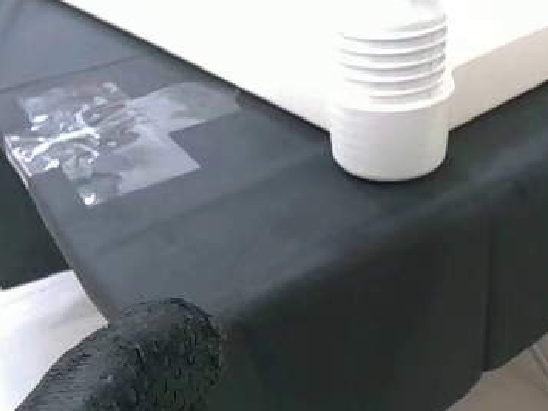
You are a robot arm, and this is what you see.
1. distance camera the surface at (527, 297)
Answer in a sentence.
Judging by eye, the surface at (527, 297) is 32.4 centimetres from the camera.
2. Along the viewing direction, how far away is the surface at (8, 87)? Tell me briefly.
The depth of the surface at (8, 87) is 41.5 centimetres.
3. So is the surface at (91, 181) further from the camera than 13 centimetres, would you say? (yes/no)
Yes
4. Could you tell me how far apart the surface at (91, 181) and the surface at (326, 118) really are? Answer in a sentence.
The distance from the surface at (91, 181) to the surface at (326, 118) is 11.7 centimetres.
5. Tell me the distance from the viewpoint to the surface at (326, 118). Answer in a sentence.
The distance between the lens and the surface at (326, 118) is 32.1 centimetres.
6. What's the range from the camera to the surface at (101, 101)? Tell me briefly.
The surface at (101, 101) sits 38.2 centimetres from the camera.
